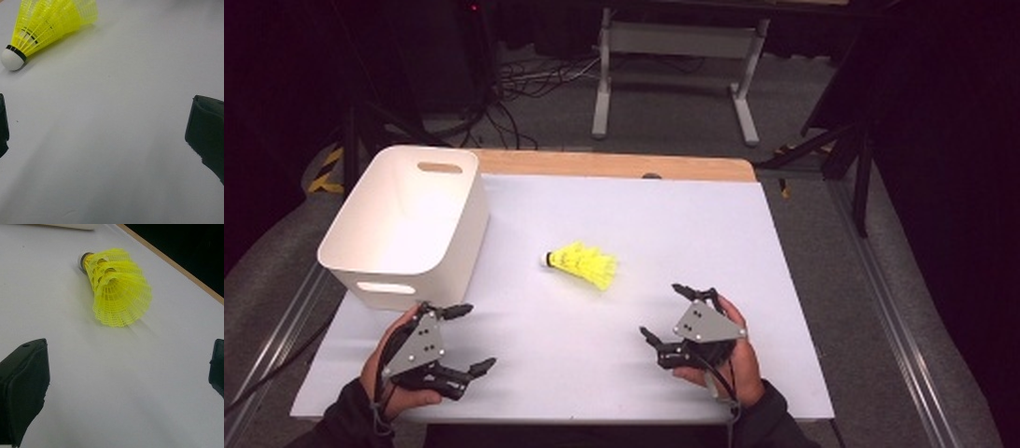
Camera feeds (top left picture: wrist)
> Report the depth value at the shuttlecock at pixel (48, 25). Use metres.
I'd say 0.230 metres.
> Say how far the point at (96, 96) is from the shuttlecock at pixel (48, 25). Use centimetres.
Just about 11.4 centimetres.
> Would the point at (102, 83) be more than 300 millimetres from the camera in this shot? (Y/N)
N
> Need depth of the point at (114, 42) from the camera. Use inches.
9.7 inches or so.
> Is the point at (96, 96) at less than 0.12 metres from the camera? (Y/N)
N
